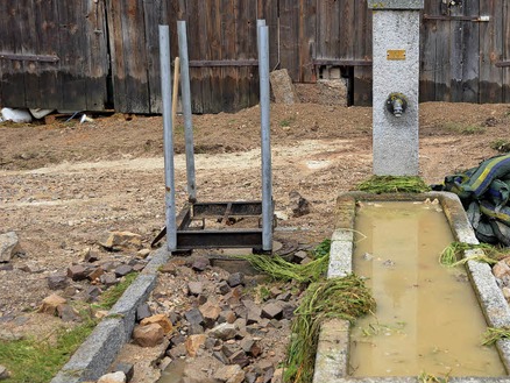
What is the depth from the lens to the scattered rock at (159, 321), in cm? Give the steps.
Edge pixels: (141, 320), (172, 330)
Actual size across the line of sight ≈ 22.6 cm
Size in the image = √((172 - 141)² + (330 - 320)²) = 33 px
Focal length ≈ 840 px
Distance from the camera = focal length × actual size / size in the image = 840 × 22.6 / 33 = 575.3 cm
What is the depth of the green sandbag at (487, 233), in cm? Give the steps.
Edge pixels: (480, 221), (491, 244)
Actual size across the line of sight ≈ 22.5 cm
Size in the image = √((491 - 480)² + (244 - 221)²) = 25 px
Distance from the camera = focal length × actual size / size in the image = 840 × 22.5 / 25 = 756.0 cm
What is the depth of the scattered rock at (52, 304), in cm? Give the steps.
Edge pixels: (40, 304), (66, 303)
Actual size across the line of sight ≈ 17.6 cm
Size in the image = √((66 - 40)² + (304 - 303)²) = 26 px
Distance from the camera = focal length × actual size / size in the image = 840 × 17.6 / 26 = 568.6 cm
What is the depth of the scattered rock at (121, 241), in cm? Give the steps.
Edge pixels: (99, 242), (142, 242)
Actual size across the line of sight ≈ 36.9 cm
Size in the image = 142 - 99 = 43 px
Distance from the camera = focal length × actual size / size in the image = 840 × 36.9 / 43 = 720.8 cm
